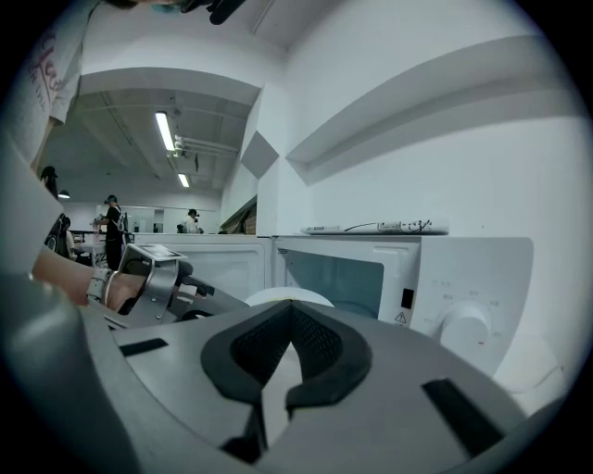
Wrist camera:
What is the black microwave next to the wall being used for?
The microwave is white, not black, and its use isn't clear from the photo.
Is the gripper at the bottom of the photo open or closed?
Closed, with its tips touching.
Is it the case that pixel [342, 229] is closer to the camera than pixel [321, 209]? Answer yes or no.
Yes
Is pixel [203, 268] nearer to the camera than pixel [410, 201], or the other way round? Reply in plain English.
That's pixel [203, 268].
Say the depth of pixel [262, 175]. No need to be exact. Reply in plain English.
Pixel [262, 175] sits about 1.00m away.
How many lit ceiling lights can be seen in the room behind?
There are two lit ceiling lights.
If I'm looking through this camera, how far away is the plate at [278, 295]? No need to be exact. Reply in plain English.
0.26m from the camera.
